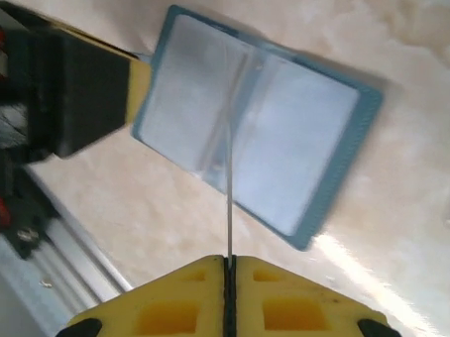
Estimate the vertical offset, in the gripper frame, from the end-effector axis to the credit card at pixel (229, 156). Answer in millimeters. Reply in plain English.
The up/down move of the end effector in its own frame that lines it up with the credit card at pixel (229, 156) is 52 mm down.
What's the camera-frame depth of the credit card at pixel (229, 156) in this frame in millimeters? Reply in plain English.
The credit card at pixel (229, 156) sits about 251 mm away.
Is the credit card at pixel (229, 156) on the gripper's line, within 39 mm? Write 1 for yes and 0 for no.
0
